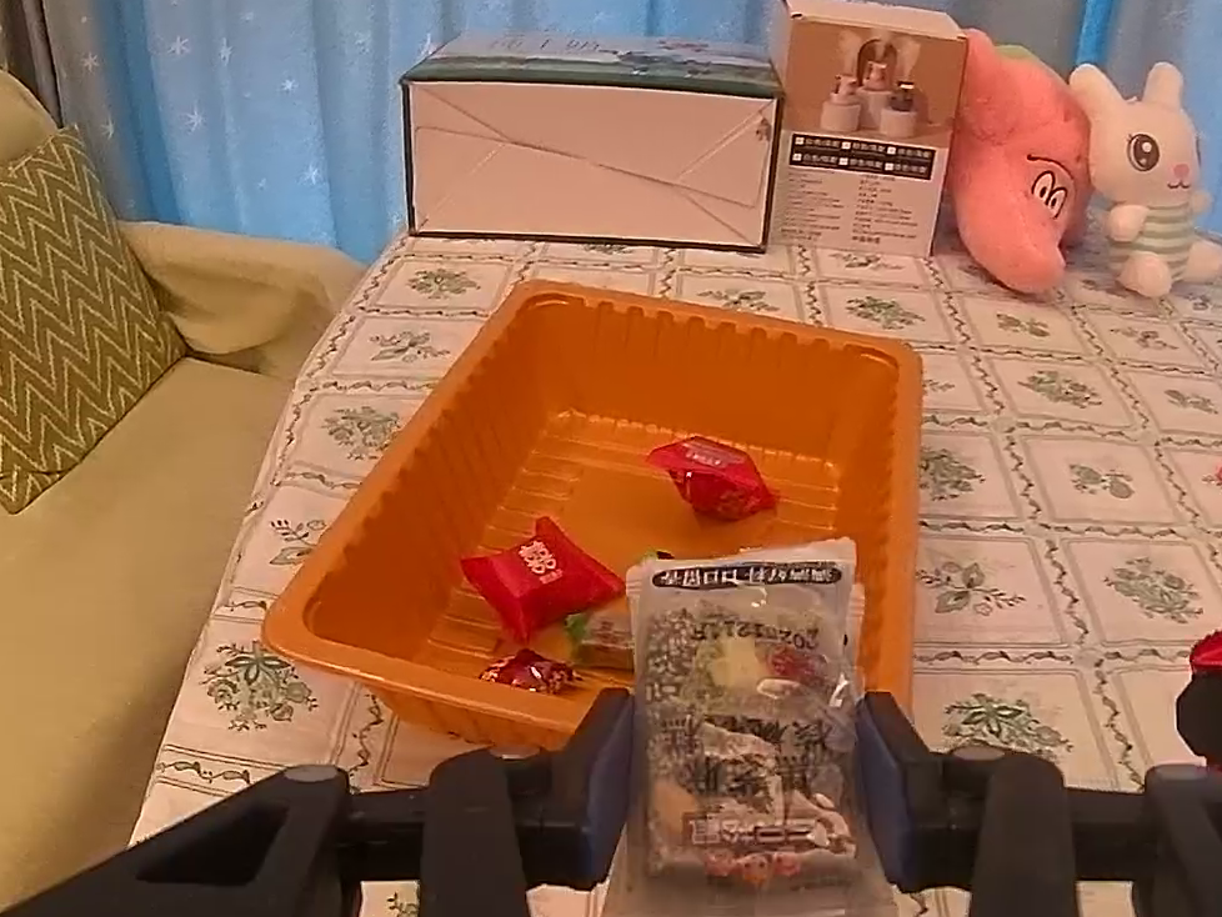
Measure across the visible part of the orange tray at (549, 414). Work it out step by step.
True size ≈ 21.7 cm
Opposite edges: (347, 503), (916, 534)
Size in pixels = √((916 − 347)² + (534 − 503)²) = 570 px
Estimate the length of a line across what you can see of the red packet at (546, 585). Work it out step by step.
True size ≈ 3.4 cm
Opposite edges: (523, 542), (564, 617)
Size in pixels = √((564 − 523)² + (617 − 542)²) = 85 px
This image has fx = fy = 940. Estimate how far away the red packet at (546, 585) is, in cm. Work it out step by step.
Distance = focal length × true size ÷ size in pixels = 940 × 3.4 ÷ 85 = 37.6 cm
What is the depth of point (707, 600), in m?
0.162
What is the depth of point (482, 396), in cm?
41.6
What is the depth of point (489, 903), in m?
0.070
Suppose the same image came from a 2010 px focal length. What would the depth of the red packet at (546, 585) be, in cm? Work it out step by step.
Distance = focal length × true size ÷ size in pixels = 2010 × 3.4 ÷ 85 = 80.4 cm
